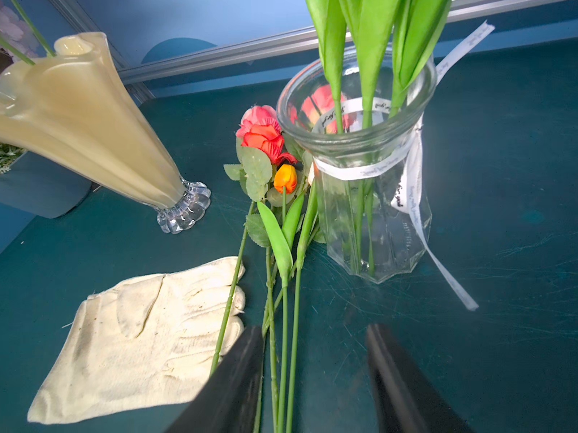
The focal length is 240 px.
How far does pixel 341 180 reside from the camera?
165mm

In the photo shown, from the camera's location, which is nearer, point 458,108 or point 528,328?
point 528,328

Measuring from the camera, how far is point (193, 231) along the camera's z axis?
15.66 inches

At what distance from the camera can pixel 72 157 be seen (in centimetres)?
26.9

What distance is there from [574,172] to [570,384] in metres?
0.203

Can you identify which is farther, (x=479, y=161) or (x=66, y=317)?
(x=66, y=317)

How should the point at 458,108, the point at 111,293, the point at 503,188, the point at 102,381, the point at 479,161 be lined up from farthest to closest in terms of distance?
1. the point at 111,293
2. the point at 458,108
3. the point at 102,381
4. the point at 479,161
5. the point at 503,188

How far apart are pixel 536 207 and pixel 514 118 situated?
138mm

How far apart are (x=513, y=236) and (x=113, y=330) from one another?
1.576 feet

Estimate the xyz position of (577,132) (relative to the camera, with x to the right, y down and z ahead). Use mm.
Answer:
(346, -93, 257)

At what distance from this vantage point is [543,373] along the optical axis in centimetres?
17.7

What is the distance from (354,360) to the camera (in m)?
0.229

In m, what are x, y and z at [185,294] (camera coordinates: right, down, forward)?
(-0.132, 0.092, 0.331)

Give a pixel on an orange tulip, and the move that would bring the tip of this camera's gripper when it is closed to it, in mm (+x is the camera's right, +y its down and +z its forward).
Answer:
(286, 179), offset (-11, -96, 244)

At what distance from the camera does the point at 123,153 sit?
0.963 ft

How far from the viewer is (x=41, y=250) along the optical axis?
0.513 metres

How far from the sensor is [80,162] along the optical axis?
0.905 feet

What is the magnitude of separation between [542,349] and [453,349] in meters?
0.065
